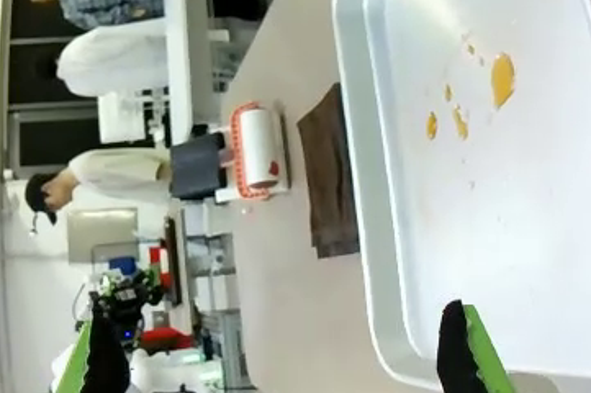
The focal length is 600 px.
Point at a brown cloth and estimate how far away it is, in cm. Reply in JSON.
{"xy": [323, 126], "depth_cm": 66.0}
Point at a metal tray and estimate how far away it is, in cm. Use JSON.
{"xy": [514, 220], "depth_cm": 33.2}
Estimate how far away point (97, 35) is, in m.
3.399
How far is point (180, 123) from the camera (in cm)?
223.5
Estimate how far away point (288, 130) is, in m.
0.811
